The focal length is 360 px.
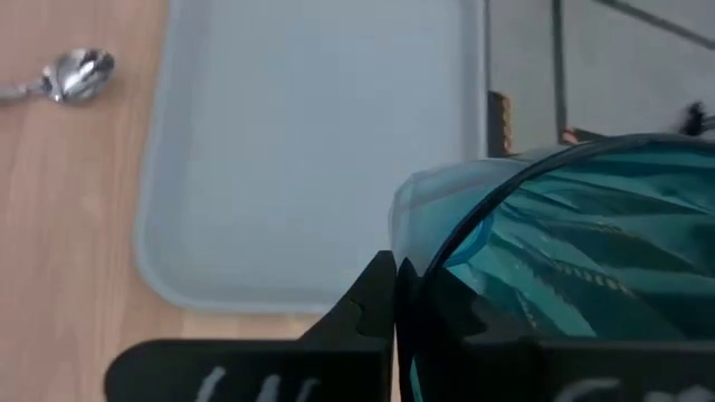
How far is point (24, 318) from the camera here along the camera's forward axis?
0.899ft

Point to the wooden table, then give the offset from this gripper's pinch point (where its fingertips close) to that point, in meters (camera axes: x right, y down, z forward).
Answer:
(67,246), offset (-0.244, 0.015, 0.180)

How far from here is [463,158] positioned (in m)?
0.430

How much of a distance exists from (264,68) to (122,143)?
0.147 m

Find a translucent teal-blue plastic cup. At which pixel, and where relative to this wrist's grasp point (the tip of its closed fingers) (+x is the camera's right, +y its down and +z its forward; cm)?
(581, 257), offset (7.1, 0.1, 2.3)

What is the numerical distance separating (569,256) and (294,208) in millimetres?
264

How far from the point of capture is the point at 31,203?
11.20 inches

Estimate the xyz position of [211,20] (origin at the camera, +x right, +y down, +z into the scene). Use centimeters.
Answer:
(-14.2, -17.8, 34.9)

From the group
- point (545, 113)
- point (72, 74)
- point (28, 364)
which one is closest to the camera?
point (28, 364)

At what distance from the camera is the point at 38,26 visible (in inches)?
11.86

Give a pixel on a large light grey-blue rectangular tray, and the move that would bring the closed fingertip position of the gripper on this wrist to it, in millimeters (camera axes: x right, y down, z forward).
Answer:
(314, 134), offset (-55, -90, 264)

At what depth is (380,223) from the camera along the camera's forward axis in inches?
15.18

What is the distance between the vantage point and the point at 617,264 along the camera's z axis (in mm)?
128

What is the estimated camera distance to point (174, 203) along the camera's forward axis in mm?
319

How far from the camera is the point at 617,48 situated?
74.19 inches

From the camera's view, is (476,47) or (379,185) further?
(476,47)

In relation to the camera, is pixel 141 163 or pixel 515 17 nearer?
pixel 141 163

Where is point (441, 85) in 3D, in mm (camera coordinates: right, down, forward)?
(100, -142, 434)

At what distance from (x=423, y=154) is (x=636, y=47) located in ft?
7.329

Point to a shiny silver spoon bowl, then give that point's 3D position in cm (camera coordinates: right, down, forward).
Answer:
[82, 74], at (-22.8, -10.8, 29.8)

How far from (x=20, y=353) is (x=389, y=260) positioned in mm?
328
